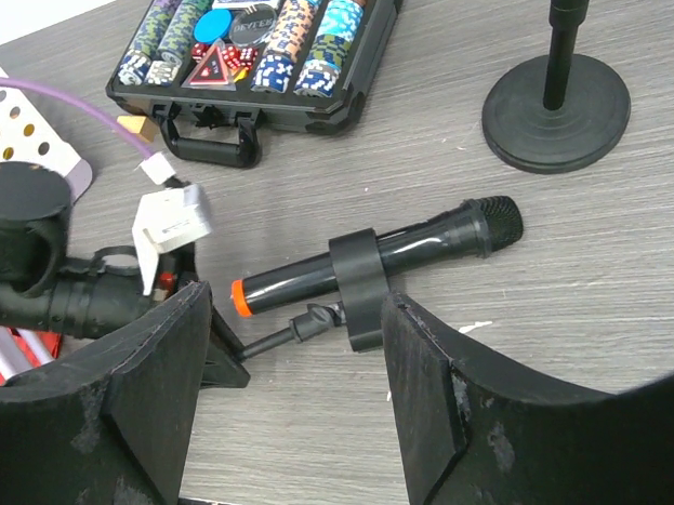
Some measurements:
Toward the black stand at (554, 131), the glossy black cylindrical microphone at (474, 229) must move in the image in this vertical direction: up.
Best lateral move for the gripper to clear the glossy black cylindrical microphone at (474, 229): left.
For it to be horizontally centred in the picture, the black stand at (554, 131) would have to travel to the left.
